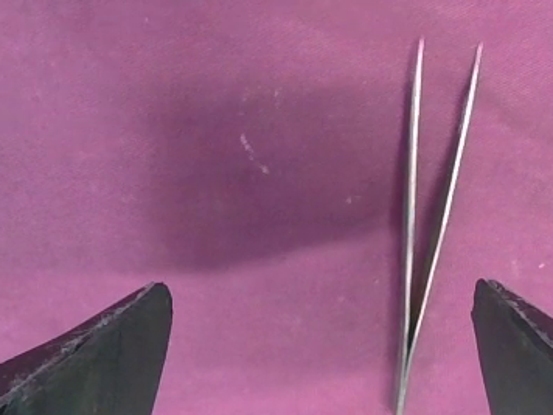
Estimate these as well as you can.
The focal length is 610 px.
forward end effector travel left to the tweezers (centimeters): 2.3
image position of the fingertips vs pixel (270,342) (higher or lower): higher
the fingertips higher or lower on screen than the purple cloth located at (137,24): lower
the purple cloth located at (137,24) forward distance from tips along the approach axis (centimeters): 4.6
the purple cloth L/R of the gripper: left
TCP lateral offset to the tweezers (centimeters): 2.7 to the right
